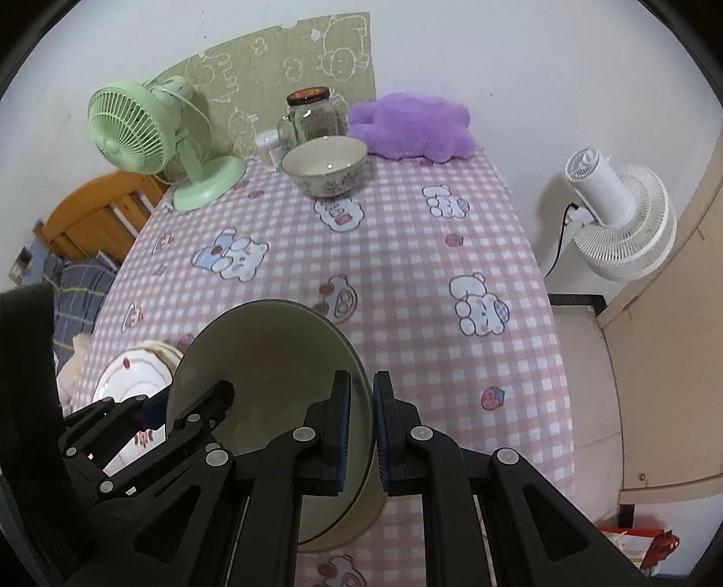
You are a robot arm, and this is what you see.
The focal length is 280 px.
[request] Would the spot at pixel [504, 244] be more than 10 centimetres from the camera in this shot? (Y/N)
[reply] Y.
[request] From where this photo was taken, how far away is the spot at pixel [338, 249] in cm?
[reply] 34.7 centimetres.
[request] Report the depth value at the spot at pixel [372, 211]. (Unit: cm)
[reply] 37.5 centimetres.
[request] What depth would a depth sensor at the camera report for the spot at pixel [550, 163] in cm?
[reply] 48.3 centimetres.
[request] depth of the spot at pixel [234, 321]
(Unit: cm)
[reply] 14.4 centimetres.
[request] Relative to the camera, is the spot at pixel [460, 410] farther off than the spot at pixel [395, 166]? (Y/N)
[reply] N.
